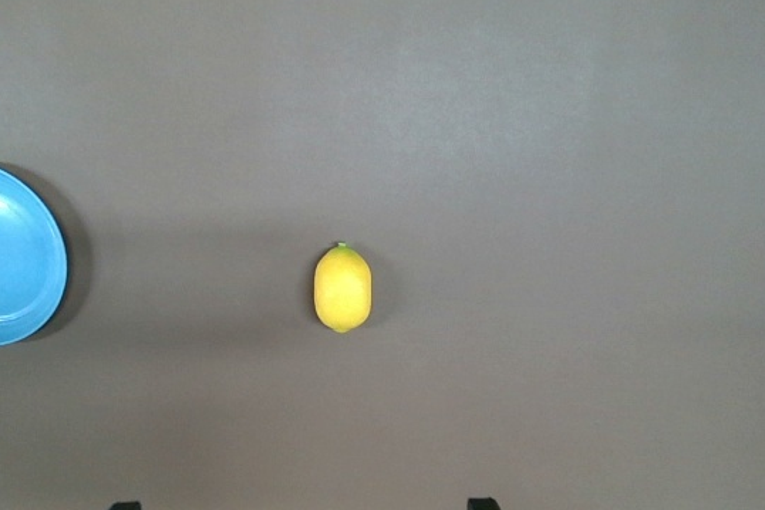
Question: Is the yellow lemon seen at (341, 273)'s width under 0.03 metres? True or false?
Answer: False.

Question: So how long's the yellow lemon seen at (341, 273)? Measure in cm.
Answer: Tip to tip, the yellow lemon seen at (341, 273) measures about 9.1 centimetres.

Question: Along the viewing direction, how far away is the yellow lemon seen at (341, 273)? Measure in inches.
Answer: The depth of the yellow lemon seen at (341, 273) is 21.6 inches.

